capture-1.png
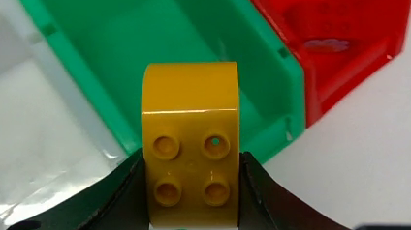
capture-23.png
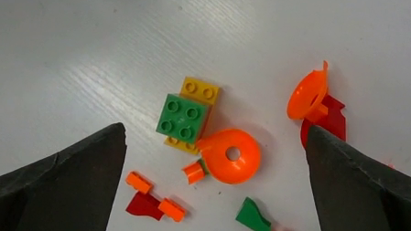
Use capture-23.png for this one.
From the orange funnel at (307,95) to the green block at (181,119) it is 11.0 cm.
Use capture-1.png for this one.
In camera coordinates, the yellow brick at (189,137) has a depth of 12.3 cm.
